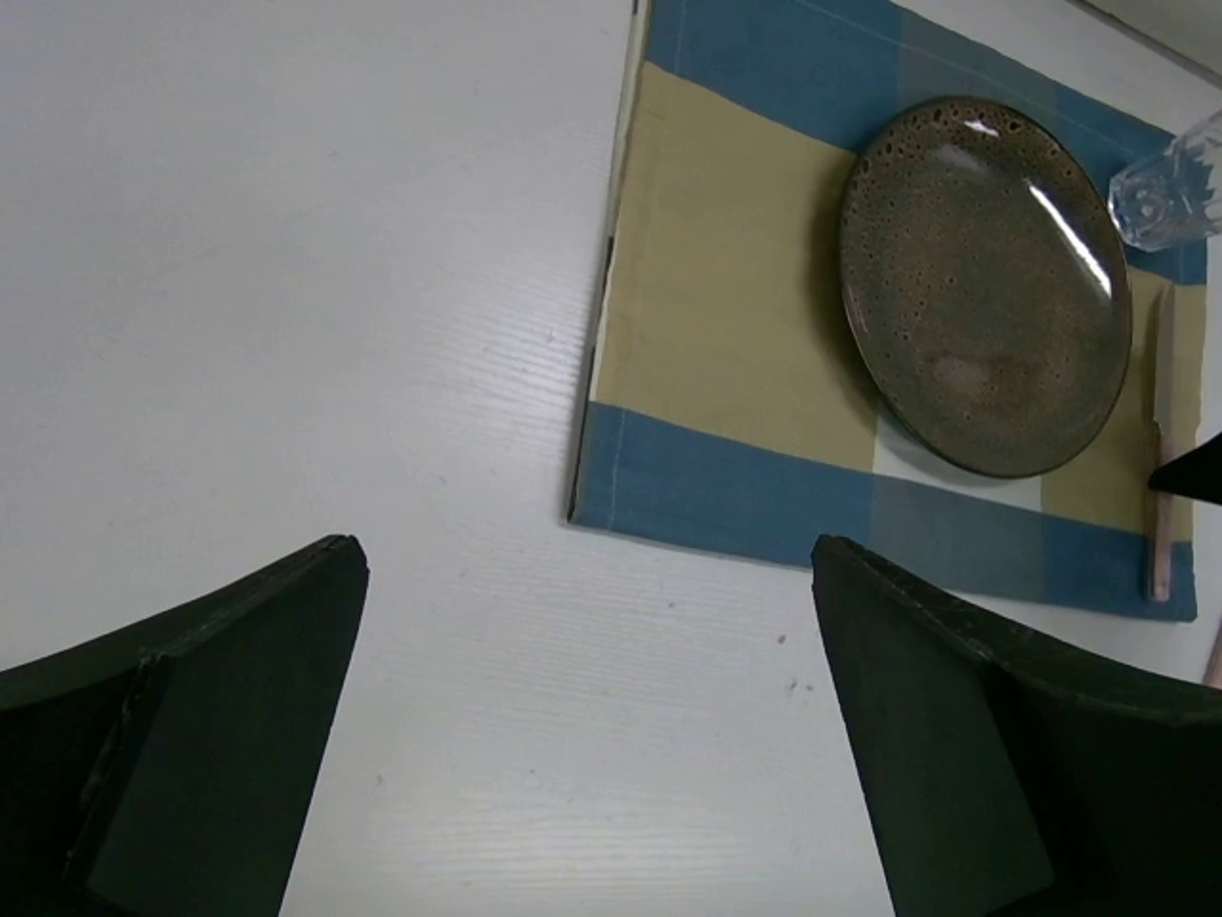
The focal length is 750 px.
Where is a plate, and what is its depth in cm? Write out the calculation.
Position in the image: (982, 256)
Edges: (914, 107), (1057, 464)
Apparent size = √((1057 - 914)² + (464 - 107)²) = 385 px
True size ≈ 23.9 cm
Depth = focal length × true size / apparent size = 750 × 23.9 / 385 = 46.6 cm
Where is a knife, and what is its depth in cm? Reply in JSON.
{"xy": [1165, 362], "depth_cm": 53.8}
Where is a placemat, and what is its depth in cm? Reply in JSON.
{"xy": [739, 434], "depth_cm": 40.8}
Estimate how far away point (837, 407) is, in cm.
43.2
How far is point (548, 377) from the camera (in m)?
0.38
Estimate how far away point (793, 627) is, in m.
0.41
